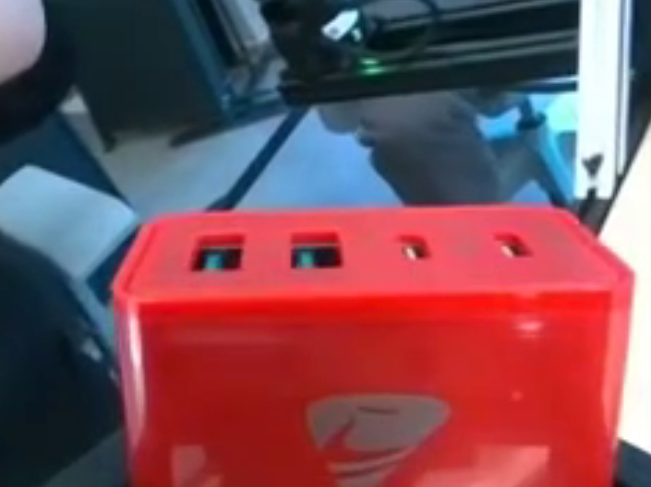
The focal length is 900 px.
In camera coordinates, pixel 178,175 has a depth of 253.2 cm.
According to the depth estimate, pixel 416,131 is 119.2 cm from the camera.
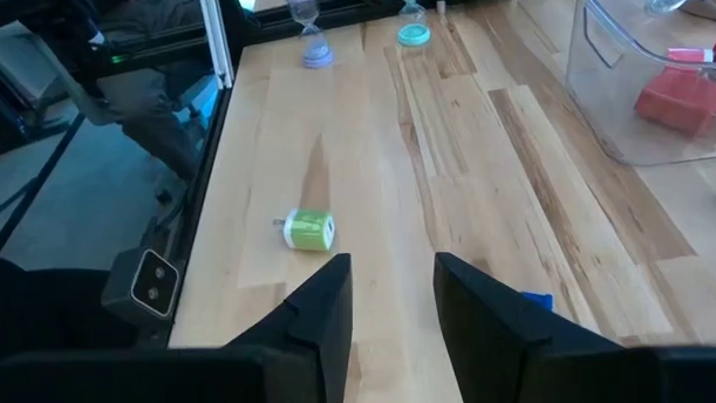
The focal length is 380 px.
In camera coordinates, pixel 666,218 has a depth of 28.8 cm.
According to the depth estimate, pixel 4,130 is 208.6 cm from the camera.
